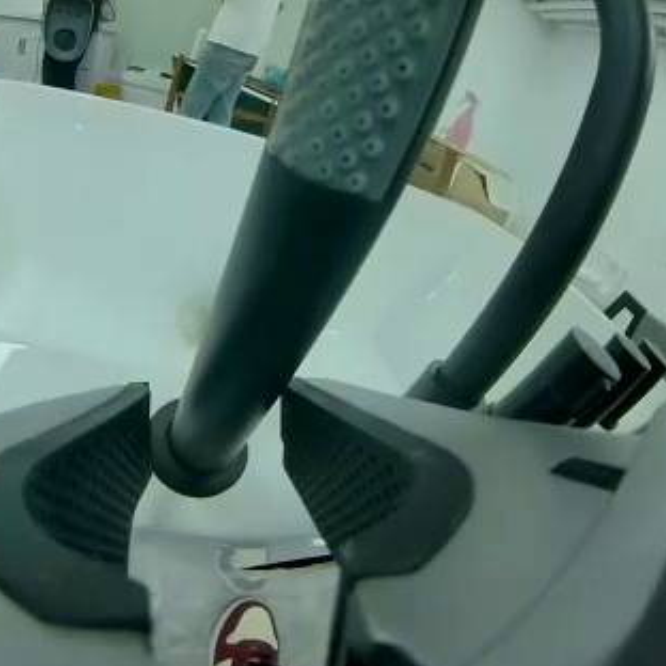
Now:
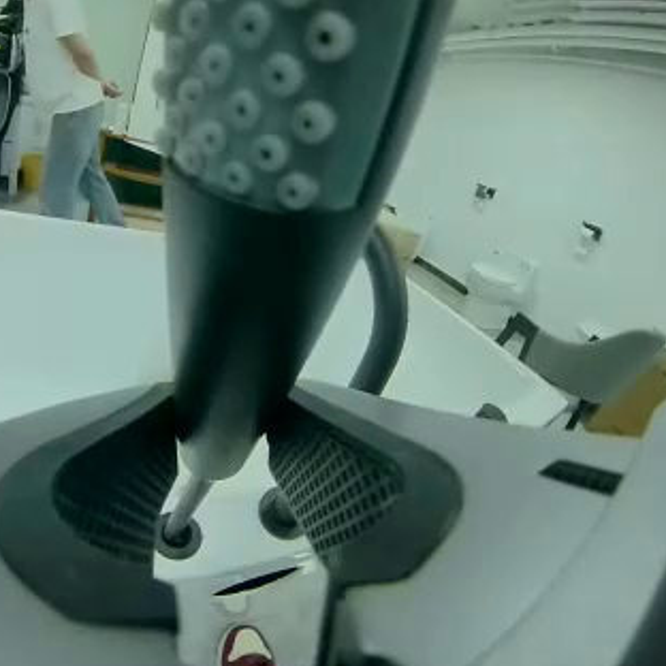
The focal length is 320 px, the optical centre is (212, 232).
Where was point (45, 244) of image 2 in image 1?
[103, 127]
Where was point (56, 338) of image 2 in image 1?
[102, 233]
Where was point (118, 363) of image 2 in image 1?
[166, 272]
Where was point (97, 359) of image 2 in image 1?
[143, 264]
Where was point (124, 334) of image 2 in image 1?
[178, 238]
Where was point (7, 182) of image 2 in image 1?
hidden
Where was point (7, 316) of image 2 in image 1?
[53, 203]
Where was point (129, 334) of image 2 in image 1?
[182, 239]
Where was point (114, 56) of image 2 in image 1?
out of view
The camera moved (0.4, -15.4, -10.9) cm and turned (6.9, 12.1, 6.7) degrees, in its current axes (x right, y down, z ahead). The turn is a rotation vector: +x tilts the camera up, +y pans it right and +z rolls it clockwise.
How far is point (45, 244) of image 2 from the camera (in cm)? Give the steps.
Match in image 1: (103, 127)
Lens distortion: too large to triangulate
Estimated depth ≈ 76.7 cm
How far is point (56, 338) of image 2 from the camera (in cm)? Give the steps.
Match in image 1: (102, 233)
Lens distortion: too large to triangulate
Estimated depth ≈ 79.0 cm
